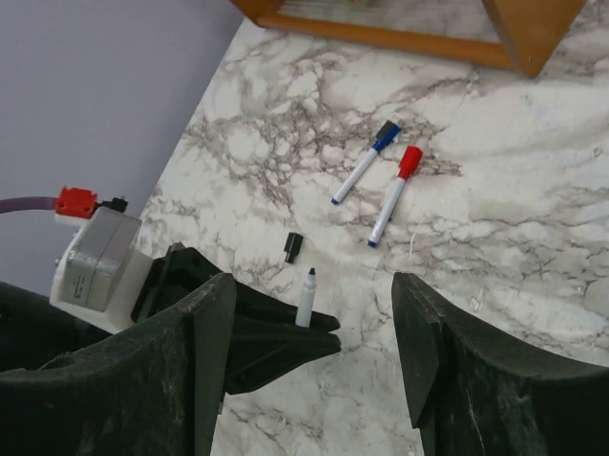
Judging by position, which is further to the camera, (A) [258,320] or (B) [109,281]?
(A) [258,320]

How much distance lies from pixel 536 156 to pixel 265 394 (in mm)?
334

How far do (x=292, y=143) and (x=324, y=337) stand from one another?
317mm

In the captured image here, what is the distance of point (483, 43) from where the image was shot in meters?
0.36

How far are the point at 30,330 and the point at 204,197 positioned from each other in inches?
15.68

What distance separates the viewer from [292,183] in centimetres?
50.9

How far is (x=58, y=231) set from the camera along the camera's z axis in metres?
0.73

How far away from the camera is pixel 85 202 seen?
0.23 metres

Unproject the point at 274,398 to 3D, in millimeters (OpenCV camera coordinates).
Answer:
(-29, 168, 411)

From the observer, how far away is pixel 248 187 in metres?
0.57

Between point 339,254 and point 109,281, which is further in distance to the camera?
point 339,254

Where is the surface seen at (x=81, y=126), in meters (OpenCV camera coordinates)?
(-0.363, -0.165, 0.701)

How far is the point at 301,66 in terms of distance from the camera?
0.59 meters

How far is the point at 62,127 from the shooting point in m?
0.69

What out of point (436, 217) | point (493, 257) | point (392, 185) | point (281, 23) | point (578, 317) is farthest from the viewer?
point (281, 23)

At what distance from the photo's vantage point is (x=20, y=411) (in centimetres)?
5.1

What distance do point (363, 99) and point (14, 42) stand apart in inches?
20.30

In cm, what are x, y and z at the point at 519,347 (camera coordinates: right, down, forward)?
(4.3, 2.4, 7.9)

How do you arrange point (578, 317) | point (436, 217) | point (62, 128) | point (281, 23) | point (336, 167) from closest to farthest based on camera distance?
1. point (578, 317)
2. point (436, 217)
3. point (336, 167)
4. point (281, 23)
5. point (62, 128)

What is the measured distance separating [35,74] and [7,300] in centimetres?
53.8

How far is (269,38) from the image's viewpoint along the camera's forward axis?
68.1cm

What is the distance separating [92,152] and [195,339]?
717mm
